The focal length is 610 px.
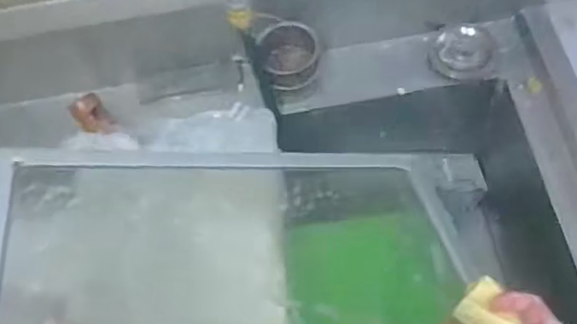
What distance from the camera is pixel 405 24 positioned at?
2.636 feet

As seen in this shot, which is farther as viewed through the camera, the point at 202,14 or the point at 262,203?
the point at 202,14

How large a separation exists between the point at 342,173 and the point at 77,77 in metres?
0.399

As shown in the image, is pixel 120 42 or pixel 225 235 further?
pixel 120 42

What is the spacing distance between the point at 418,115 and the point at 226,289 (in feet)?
1.612

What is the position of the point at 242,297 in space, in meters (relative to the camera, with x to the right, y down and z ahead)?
(-0.043, 0.129, 0.580)

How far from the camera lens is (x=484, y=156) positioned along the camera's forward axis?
2.878 feet

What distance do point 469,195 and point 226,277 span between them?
45.4cm

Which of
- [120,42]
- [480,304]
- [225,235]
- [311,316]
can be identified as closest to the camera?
[480,304]

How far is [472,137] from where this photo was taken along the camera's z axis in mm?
885

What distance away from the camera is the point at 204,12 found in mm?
751

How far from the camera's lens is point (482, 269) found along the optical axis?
0.891m

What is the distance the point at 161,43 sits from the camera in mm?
772

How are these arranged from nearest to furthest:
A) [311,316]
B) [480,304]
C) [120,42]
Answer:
1. [480,304]
2. [311,316]
3. [120,42]

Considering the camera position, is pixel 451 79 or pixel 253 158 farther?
pixel 451 79

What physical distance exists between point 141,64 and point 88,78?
0.078 m

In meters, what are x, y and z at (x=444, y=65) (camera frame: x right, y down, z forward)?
(0.194, -0.120, 0.743)

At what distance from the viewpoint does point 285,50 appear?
2.416ft

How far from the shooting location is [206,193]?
1.927 feet

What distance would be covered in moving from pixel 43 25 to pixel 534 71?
599 mm

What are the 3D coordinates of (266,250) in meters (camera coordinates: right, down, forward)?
(-0.021, 0.086, 0.594)

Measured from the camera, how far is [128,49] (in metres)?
0.788

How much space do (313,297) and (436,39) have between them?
1.150ft
